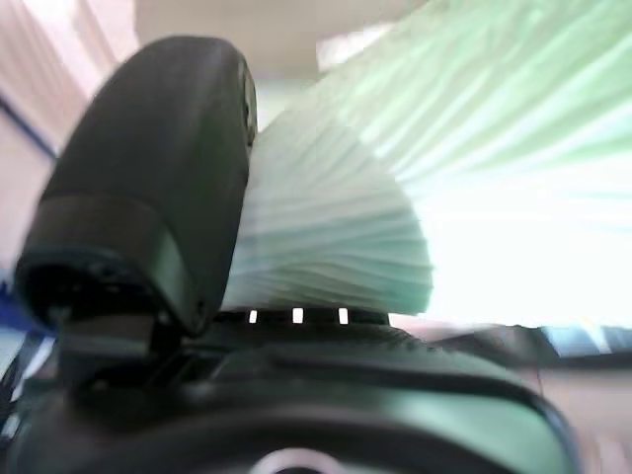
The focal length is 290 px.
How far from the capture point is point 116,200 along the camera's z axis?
0.168ft

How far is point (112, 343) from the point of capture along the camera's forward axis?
0.051m

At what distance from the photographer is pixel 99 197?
2.02 inches

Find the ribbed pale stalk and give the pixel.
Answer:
(336, 227)

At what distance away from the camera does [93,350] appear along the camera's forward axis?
51 millimetres

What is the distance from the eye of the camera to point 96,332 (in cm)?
5.2

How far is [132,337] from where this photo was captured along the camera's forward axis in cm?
5.2

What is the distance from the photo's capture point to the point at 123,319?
5.3 centimetres
